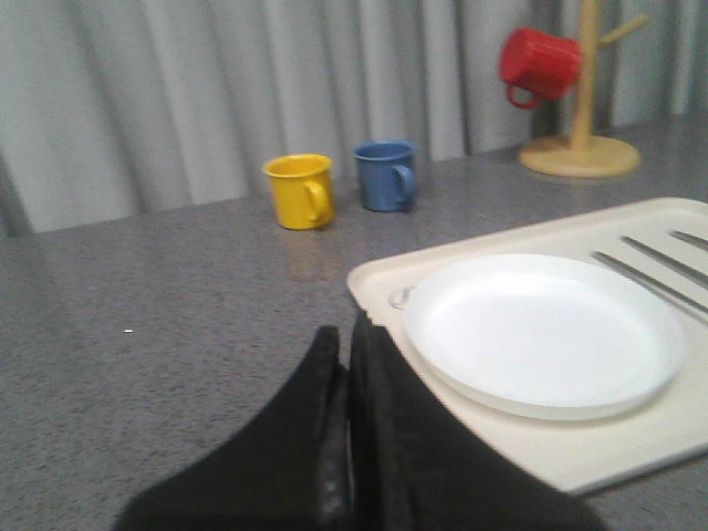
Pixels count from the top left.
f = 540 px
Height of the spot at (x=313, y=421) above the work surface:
19.2 cm
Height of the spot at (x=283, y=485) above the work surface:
19.8 cm
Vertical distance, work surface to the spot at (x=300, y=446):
19.5 cm
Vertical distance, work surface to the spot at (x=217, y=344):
0.0 cm
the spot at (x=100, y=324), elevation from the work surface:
0.0 cm
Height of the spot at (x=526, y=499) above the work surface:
19.6 cm
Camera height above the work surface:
24.9 cm
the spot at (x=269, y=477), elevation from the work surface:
19.8 cm
